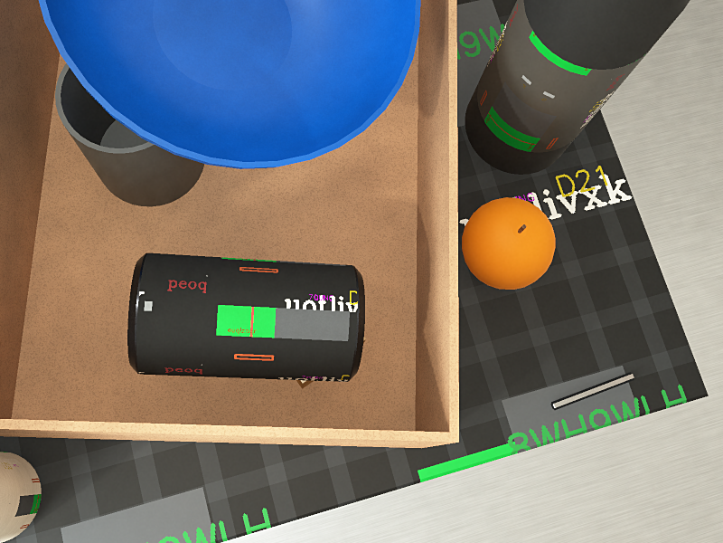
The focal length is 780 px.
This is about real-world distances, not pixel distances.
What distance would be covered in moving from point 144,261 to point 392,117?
0.22 m

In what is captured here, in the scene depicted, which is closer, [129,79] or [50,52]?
[129,79]

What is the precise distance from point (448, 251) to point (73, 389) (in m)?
0.25

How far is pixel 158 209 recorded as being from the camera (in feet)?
1.71

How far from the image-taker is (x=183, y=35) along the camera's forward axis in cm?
44.5

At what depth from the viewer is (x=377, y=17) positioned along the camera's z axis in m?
0.46

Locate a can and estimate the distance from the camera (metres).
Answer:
[245, 319], 0.403 metres

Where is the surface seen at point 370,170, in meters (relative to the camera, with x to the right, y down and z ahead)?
(0.006, -0.070, 0.540)

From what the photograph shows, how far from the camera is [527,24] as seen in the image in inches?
16.21

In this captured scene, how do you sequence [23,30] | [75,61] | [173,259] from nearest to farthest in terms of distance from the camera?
[75,61]
[173,259]
[23,30]

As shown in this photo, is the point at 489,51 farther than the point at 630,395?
Yes

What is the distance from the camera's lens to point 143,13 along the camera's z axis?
438 millimetres

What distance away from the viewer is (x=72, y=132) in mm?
434

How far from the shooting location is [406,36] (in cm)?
43.6

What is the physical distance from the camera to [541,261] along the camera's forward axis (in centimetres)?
48.8

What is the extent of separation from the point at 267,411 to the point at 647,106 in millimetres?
1008

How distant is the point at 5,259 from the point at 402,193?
0.834ft

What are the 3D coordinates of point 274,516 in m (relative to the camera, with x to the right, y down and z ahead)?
(-0.054, 0.151, 0.482)
